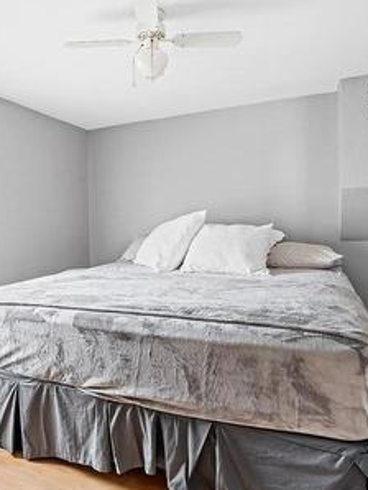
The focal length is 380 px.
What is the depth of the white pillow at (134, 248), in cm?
364.3
